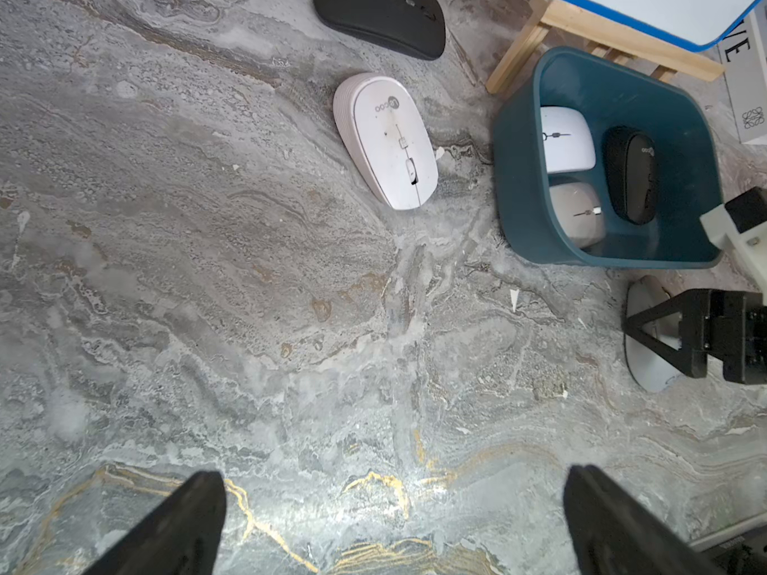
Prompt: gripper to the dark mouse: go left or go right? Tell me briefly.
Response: From the hand's current position, the dark mouse is to the right.

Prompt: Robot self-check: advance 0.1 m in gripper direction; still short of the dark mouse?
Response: yes

